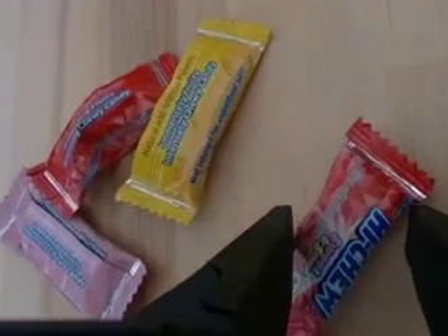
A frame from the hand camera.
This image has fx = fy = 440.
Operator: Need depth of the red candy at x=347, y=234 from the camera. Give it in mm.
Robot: 96
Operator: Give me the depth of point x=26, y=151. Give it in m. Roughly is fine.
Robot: 0.16
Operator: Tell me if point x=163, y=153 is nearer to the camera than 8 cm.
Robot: No.
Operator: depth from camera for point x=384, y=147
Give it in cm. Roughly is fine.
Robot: 9
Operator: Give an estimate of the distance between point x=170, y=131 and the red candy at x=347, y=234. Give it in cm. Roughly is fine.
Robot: 6
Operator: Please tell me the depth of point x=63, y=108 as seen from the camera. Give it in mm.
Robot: 153
